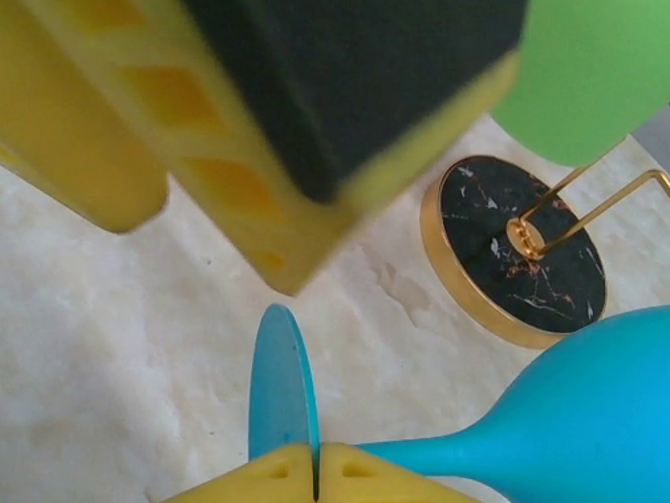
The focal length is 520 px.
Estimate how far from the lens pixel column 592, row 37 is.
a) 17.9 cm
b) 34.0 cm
a)
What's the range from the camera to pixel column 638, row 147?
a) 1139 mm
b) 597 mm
b)
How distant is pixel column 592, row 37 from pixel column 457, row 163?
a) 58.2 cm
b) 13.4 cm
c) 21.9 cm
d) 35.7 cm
c)
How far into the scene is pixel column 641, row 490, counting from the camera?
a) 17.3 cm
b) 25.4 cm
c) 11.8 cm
c)
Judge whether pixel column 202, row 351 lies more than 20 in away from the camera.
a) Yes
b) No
b)
